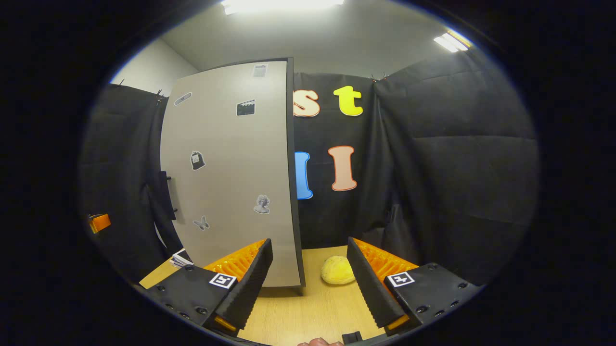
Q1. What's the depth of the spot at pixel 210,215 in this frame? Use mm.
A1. Roughly 293 millimetres.

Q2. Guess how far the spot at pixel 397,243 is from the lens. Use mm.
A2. Roughly 747 millimetres.

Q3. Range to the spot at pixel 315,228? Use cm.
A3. Roughly 93.5 centimetres.

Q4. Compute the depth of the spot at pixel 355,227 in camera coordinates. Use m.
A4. Roughly 0.984 metres.

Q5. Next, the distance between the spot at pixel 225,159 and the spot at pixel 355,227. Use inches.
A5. Roughly 38.1 inches.

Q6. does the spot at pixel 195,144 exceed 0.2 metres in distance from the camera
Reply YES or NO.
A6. YES.

